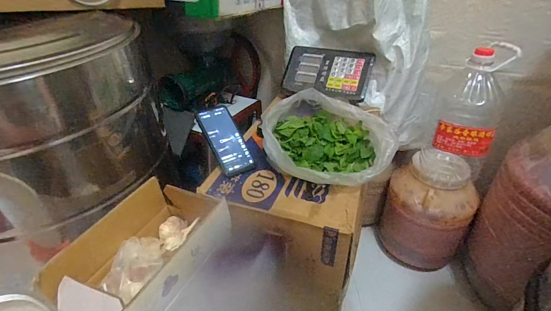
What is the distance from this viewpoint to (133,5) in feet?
2.139

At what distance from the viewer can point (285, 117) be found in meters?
0.724

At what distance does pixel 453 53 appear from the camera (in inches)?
35.65

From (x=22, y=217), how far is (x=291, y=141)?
1.681ft

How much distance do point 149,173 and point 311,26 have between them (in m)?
0.593

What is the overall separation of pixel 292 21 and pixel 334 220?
615 millimetres

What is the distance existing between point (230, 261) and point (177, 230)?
0.407ft

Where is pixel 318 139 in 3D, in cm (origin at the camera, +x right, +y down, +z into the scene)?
(8.9, -3.3, 65.1)

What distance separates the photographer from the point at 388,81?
852mm

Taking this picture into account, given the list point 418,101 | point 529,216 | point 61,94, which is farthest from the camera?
point 418,101

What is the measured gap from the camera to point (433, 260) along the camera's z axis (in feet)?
3.177

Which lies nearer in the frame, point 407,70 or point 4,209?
point 4,209

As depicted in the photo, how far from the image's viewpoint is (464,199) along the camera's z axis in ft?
2.916

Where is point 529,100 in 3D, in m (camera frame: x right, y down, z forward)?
(0.696, -0.151, 0.856)

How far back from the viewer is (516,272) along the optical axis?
0.780m

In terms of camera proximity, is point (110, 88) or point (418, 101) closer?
point (110, 88)

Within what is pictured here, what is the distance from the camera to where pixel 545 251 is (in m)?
0.691

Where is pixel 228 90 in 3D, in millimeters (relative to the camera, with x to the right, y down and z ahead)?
(-159, -221, 1066)

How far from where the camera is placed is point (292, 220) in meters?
0.563

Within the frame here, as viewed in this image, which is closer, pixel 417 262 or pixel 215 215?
pixel 215 215

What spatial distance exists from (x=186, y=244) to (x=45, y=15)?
0.447m

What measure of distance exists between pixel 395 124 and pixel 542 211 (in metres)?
0.386

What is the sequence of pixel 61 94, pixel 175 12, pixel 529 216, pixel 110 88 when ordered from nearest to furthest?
pixel 61 94 < pixel 110 88 < pixel 529 216 < pixel 175 12
